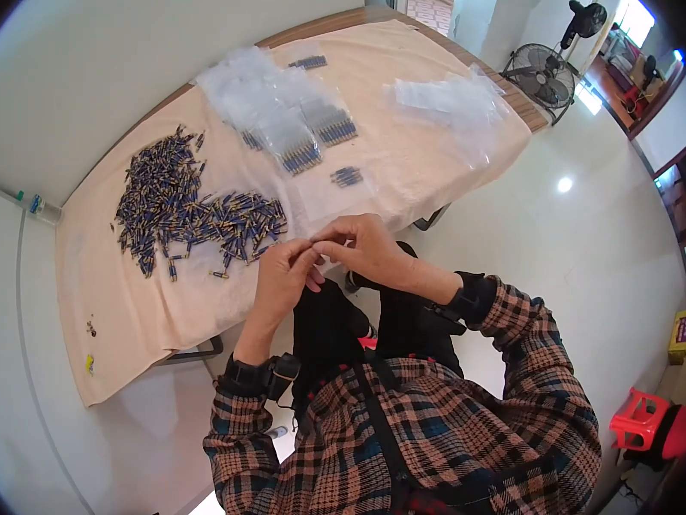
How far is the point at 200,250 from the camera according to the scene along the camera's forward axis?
1.360 feet

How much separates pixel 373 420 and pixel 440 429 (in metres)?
0.07

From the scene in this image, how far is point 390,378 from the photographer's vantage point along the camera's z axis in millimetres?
407

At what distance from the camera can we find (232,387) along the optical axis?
0.28m

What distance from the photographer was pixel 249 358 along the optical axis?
0.28 m

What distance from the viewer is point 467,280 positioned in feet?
1.00

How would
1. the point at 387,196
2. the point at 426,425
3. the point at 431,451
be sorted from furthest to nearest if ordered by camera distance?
the point at 387,196 > the point at 426,425 > the point at 431,451

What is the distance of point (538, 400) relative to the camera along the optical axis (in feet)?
0.59

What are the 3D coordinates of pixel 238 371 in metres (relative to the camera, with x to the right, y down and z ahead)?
(-0.128, 0.141, 0.285)

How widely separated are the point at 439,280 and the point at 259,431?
0.32 meters

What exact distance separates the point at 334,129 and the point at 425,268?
30.5 cm

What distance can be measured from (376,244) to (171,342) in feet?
1.22

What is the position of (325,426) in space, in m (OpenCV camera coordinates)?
(-0.021, 0.220, 0.294)

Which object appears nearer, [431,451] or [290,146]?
[431,451]

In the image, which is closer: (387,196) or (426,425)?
(426,425)

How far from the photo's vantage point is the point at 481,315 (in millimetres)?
297

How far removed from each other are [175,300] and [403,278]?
0.38 metres

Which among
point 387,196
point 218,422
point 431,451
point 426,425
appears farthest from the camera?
point 387,196

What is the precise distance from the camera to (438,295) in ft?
0.98

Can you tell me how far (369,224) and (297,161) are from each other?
0.681 ft

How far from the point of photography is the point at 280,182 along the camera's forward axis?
42.4 cm

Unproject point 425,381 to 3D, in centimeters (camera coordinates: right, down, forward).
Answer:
(11.1, 16.3, 30.9)

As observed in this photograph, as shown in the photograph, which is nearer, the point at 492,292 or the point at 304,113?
the point at 492,292
